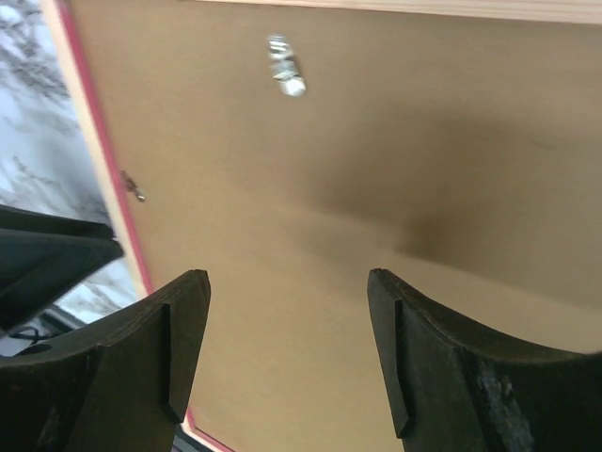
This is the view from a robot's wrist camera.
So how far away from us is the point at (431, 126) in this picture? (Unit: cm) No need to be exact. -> 14 cm
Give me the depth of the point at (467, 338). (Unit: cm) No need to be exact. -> 8 cm
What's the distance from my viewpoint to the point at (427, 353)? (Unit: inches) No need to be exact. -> 3 in
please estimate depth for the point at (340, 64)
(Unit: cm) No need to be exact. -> 14 cm
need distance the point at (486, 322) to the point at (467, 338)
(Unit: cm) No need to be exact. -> 11 cm
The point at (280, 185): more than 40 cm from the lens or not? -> No
